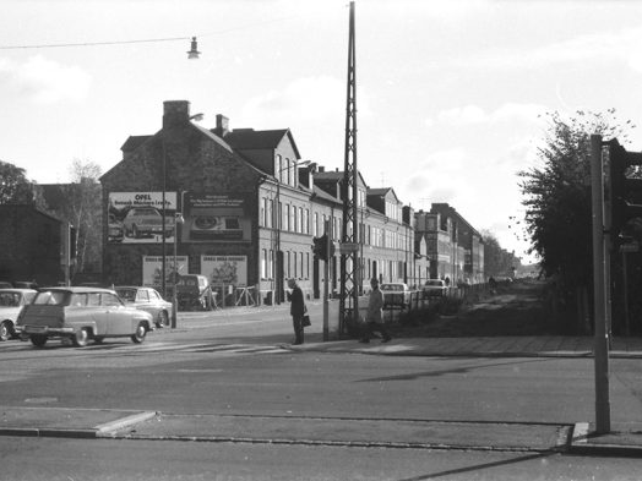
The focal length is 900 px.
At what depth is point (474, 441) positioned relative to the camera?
30.5 feet

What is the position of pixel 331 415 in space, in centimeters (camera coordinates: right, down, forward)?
(13, 218, 1120)

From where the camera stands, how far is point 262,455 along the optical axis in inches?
343

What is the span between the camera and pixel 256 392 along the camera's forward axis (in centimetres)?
1350

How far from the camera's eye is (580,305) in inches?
1127

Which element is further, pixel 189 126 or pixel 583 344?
pixel 189 126

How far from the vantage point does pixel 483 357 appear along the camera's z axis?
62.9 feet

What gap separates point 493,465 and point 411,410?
11.0 feet

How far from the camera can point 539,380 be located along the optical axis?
14621 mm

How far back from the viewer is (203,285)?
4879 cm

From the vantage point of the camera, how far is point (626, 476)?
764 cm

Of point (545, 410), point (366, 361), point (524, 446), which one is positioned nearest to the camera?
point (524, 446)

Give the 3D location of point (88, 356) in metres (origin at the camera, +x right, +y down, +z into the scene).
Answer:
(-5.18, 2.60, 20.09)

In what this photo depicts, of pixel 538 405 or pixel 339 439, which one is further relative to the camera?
pixel 538 405

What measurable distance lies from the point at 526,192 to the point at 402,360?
18.9 metres

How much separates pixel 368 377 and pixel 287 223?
162ft

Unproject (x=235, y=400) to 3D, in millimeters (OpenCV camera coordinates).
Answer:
(-1194, 2251, 12624)

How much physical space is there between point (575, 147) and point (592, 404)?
24571 millimetres

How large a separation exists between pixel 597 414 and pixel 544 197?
972 inches

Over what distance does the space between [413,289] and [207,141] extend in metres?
21.2

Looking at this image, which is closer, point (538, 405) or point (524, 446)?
point (524, 446)

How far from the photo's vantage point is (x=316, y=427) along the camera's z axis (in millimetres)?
10133

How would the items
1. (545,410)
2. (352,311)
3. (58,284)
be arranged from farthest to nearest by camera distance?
(58,284) → (352,311) → (545,410)
